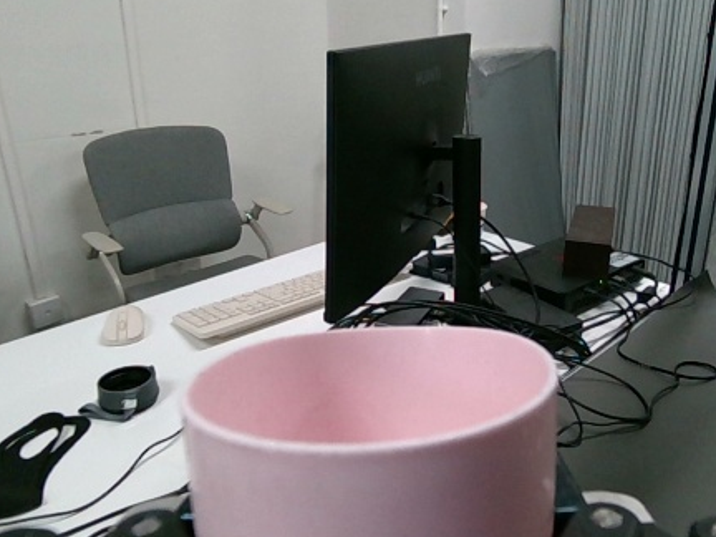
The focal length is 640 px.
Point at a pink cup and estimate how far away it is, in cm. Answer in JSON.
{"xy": [375, 476], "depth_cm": 9.6}
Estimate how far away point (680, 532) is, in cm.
65.4
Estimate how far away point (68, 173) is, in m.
2.01
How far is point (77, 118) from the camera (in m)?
1.99
